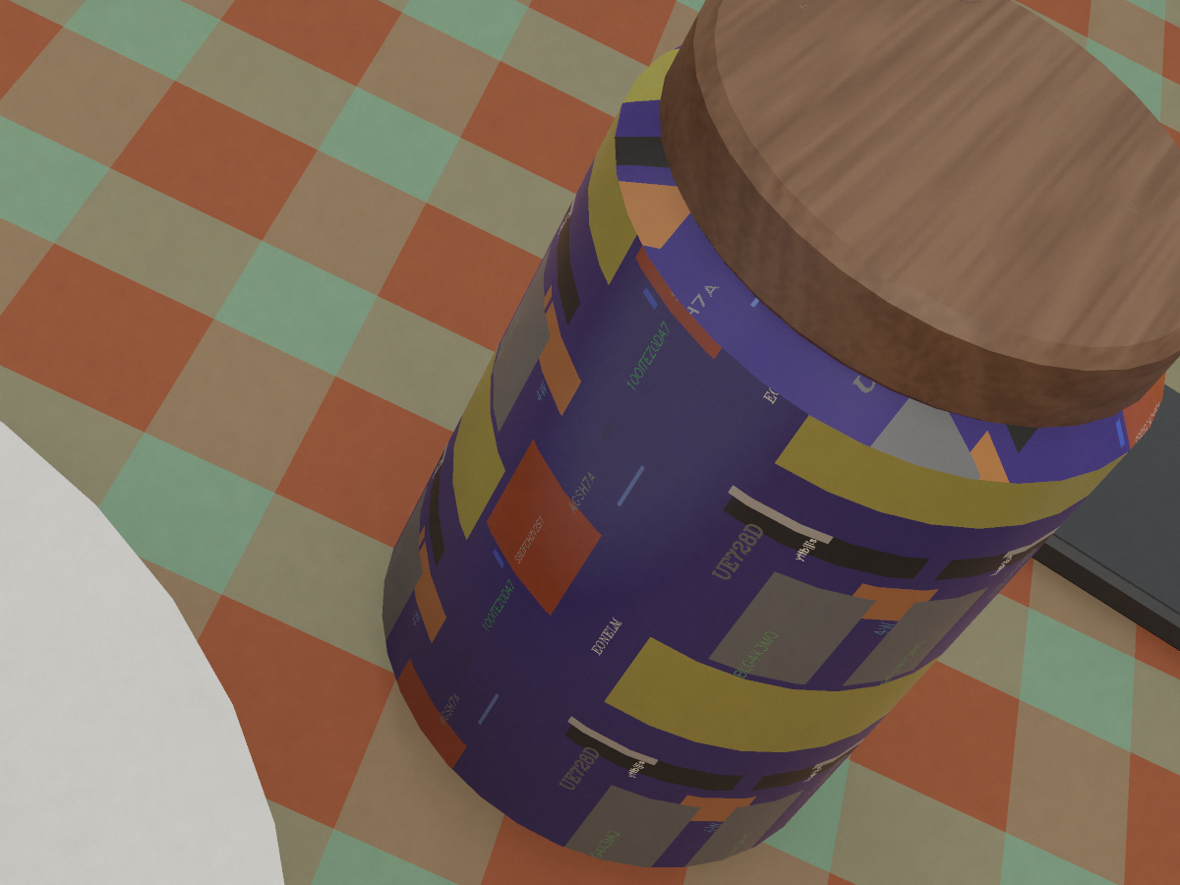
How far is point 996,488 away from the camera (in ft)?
0.788

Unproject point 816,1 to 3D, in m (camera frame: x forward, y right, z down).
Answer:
(0.256, 0.030, -0.059)

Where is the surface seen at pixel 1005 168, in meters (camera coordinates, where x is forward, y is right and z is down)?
(0.248, 0.054, -0.035)

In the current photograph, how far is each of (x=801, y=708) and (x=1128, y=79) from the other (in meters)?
0.331

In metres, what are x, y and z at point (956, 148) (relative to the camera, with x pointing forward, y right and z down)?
(0.246, 0.047, -0.038)

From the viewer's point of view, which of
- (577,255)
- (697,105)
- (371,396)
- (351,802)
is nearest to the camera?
(697,105)

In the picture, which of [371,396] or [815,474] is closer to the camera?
[815,474]

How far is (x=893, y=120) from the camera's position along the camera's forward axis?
245mm

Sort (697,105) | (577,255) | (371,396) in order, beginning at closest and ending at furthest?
(697,105)
(577,255)
(371,396)

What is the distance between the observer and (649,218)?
24.3 cm

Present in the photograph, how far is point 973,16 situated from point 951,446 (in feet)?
0.228

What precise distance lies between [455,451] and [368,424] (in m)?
0.061

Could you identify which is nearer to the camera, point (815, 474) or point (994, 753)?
point (815, 474)

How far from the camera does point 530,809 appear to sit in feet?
0.992

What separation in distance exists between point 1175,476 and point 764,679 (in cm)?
18.9

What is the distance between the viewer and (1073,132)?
0.260m

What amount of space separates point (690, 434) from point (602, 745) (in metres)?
0.064

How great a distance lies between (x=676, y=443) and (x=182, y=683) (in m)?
0.084

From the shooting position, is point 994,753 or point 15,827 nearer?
point 15,827

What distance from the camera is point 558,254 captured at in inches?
10.54

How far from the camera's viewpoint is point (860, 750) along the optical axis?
0.351 m

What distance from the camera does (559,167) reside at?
42.5 centimetres

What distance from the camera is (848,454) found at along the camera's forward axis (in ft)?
0.773
